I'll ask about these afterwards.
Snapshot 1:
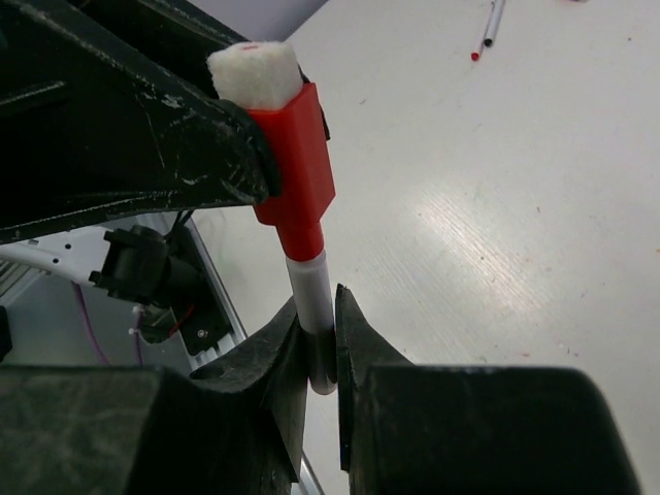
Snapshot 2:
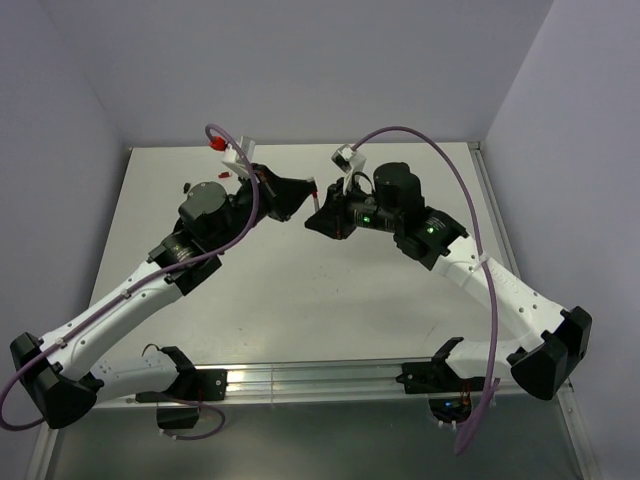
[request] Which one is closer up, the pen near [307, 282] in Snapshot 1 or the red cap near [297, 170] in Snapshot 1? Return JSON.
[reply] {"answer": "red cap"}
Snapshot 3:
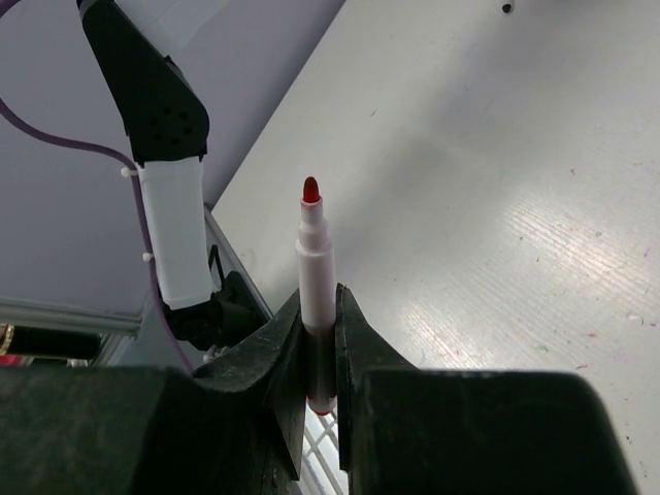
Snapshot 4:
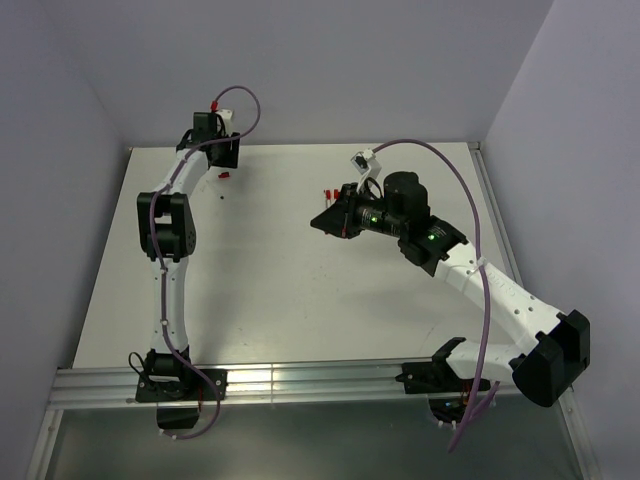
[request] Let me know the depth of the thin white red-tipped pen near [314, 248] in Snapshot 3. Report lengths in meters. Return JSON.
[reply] {"answer_m": 0.094}
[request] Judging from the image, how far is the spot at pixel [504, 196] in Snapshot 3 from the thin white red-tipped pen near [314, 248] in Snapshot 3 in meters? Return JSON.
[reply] {"answer_m": 0.365}
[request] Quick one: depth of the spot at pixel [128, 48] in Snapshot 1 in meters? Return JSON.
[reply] {"answer_m": 0.061}
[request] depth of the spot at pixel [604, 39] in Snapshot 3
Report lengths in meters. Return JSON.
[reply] {"answer_m": 0.388}
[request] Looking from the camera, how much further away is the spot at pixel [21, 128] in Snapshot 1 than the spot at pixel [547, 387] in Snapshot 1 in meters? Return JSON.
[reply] {"answer_m": 0.046}
